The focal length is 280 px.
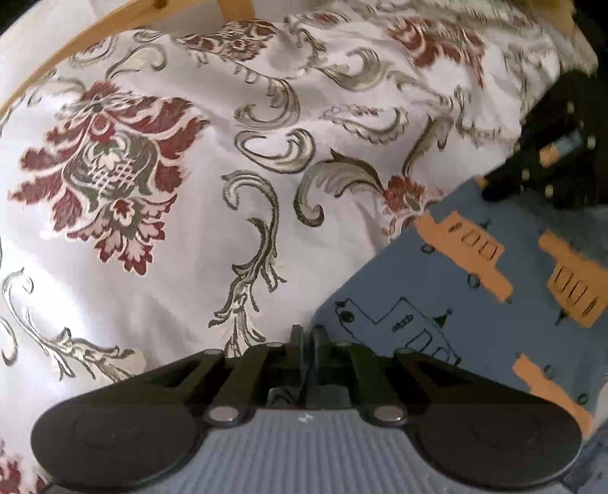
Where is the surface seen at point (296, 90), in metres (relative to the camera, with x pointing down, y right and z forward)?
(-0.121, -0.007, 0.171)

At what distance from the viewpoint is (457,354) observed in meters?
0.128

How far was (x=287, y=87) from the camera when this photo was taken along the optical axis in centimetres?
17.4

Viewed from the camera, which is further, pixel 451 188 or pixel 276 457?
pixel 451 188

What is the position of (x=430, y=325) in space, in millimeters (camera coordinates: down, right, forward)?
(33, 66, 138)

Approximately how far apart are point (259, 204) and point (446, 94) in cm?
18.2

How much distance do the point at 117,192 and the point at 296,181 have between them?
0.113m

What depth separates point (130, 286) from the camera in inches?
5.55

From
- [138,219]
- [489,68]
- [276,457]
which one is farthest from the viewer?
[489,68]

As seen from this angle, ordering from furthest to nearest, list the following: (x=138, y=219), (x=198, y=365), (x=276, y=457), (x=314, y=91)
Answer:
(x=314, y=91) → (x=138, y=219) → (x=198, y=365) → (x=276, y=457)

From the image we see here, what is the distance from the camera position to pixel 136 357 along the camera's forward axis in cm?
12.6

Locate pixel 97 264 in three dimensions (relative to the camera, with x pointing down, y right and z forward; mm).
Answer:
(1, -124, 134)

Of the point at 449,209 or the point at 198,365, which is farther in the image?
the point at 449,209

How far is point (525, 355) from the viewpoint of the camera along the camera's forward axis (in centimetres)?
11.7

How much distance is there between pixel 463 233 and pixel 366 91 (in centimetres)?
11.8

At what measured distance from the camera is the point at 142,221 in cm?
14.5

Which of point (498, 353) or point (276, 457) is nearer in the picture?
point (276, 457)

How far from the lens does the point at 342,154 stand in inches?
6.46

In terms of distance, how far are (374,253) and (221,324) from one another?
0.309 feet

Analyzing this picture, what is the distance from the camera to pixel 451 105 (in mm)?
186

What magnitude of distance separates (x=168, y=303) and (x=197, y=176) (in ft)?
0.243

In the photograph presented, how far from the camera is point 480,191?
0.173 meters

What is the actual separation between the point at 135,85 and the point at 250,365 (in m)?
0.222
